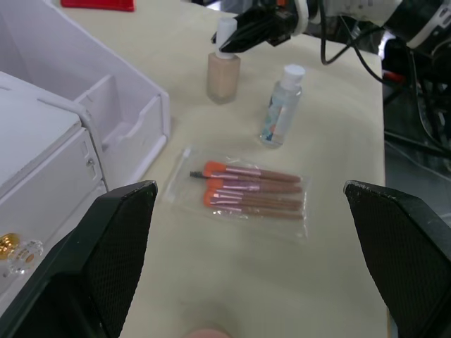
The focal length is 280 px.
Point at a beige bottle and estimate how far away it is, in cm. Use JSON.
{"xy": [223, 63], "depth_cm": 35.7}
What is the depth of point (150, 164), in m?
0.300
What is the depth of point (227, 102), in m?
0.421
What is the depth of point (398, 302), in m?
0.071
